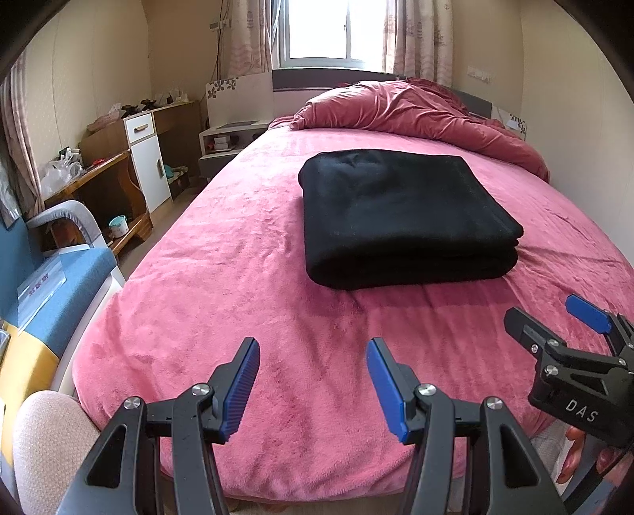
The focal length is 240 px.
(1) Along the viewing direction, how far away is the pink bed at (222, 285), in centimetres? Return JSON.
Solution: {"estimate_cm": 28.0}
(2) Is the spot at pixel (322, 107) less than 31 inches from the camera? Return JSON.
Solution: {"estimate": false}
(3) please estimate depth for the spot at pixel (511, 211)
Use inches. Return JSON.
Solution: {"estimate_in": 17.8}
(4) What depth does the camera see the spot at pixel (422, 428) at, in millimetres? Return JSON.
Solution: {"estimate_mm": 62}
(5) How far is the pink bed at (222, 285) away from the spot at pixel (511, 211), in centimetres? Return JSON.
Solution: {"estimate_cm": 66.0}
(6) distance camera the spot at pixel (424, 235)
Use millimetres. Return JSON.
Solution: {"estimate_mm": 231}
